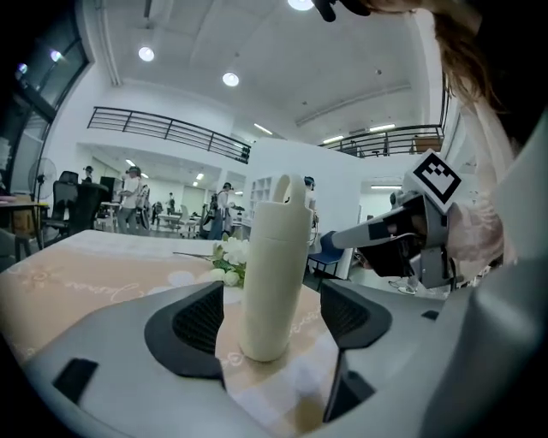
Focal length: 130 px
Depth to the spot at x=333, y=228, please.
2.079 m
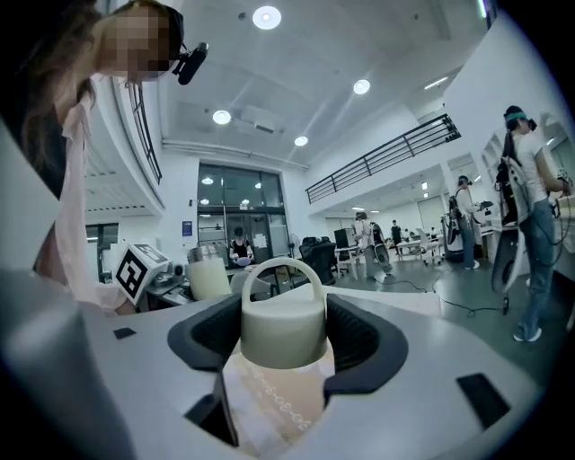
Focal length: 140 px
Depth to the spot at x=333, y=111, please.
3.782 m
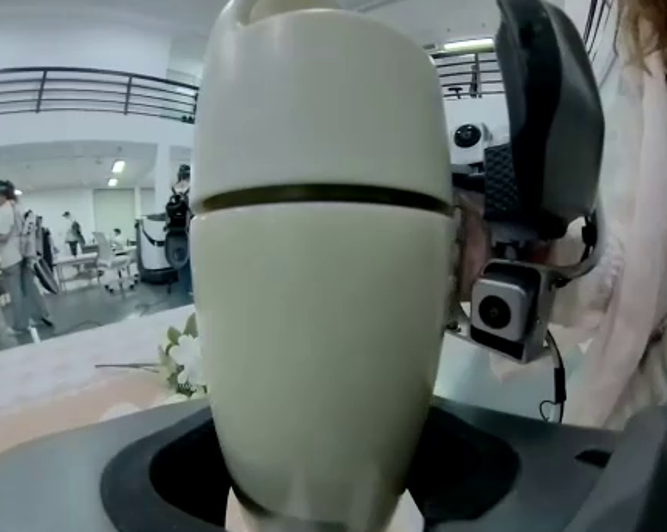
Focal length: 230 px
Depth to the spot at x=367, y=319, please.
0.108 m
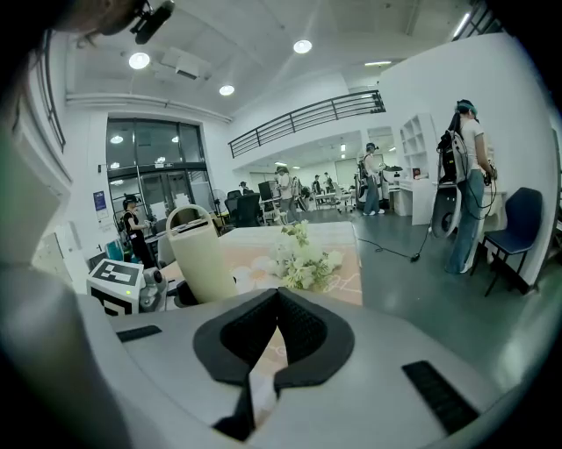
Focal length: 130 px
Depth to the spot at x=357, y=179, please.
3.228 m
